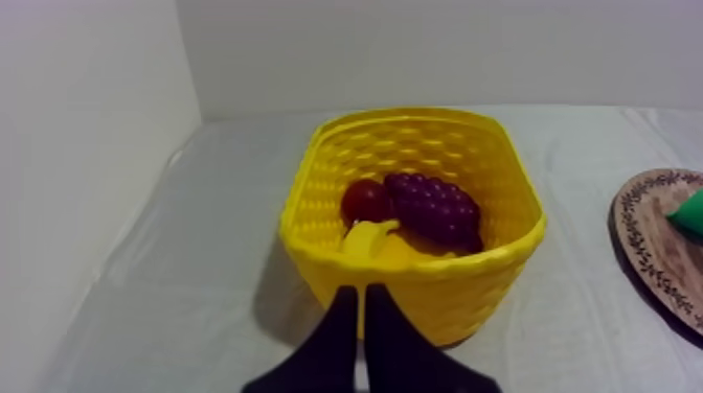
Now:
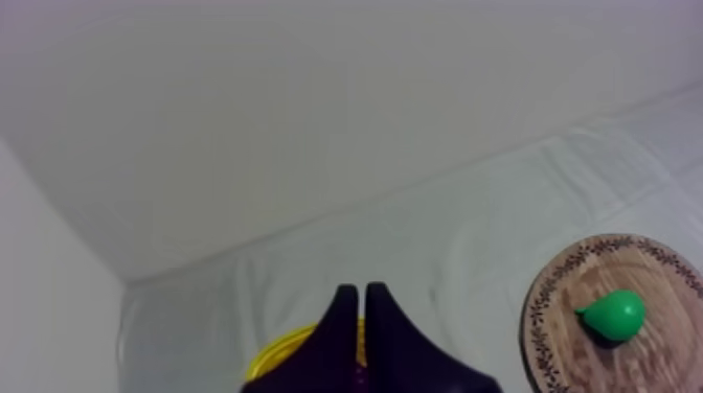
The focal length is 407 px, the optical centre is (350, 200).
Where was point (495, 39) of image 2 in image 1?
out of view
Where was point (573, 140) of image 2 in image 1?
[673, 110]
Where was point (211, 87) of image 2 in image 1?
out of view
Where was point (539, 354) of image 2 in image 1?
[630, 234]
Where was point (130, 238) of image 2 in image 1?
[228, 65]
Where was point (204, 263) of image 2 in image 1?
[289, 115]
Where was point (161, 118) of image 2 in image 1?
out of view
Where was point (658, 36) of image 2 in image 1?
out of view
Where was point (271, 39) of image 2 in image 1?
out of view
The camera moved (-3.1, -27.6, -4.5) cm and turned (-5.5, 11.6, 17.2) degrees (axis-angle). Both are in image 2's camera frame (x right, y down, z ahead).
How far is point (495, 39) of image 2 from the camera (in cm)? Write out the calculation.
In image 1: out of view, so can't triangulate
Estimated depth ≈ 56.0 cm
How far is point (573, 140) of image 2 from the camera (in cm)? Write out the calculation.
In image 1: (673, 110)
Lens distortion: too large to triangulate
Estimated depth ≈ 71.3 cm
